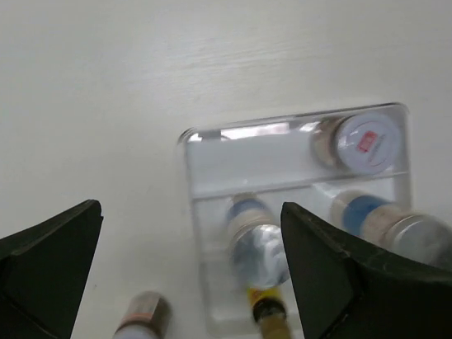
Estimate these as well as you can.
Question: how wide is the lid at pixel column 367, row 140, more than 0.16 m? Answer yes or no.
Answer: No.

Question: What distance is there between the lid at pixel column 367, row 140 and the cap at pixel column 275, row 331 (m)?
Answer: ~0.201 m.

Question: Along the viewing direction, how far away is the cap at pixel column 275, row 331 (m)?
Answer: ~0.284 m.

